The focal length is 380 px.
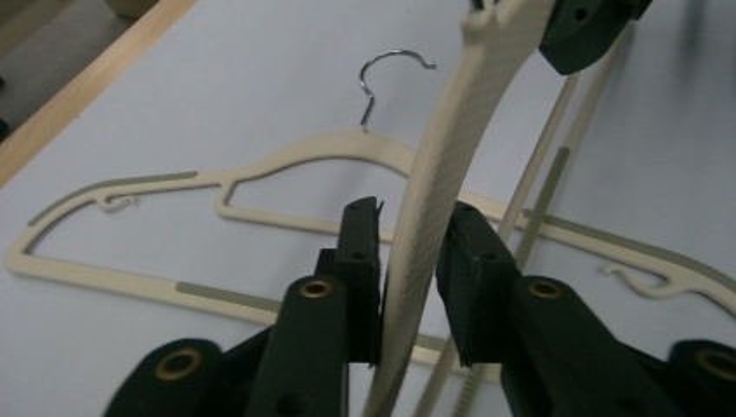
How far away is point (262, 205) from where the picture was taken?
22.8cm

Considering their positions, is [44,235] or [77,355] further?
[44,235]

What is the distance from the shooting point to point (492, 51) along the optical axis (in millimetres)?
65

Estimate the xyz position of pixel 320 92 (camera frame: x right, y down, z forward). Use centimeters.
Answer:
(-3.5, -8.3, 26.9)

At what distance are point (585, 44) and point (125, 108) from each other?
1.075 ft

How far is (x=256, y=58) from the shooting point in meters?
0.305

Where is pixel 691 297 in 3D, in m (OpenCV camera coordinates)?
(0.138, 0.038, 0.159)

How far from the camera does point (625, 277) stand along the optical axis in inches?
6.58

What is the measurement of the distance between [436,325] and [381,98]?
154 millimetres

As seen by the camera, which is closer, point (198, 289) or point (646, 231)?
point (646, 231)

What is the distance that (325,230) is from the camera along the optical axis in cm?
20.9

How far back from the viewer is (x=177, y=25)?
0.354m

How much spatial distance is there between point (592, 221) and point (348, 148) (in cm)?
13.9

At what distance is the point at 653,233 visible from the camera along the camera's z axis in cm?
17.6

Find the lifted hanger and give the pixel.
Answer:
[434,186]

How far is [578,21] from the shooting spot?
0.104 metres

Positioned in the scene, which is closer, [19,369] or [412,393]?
[412,393]

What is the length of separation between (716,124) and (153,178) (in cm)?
33.5
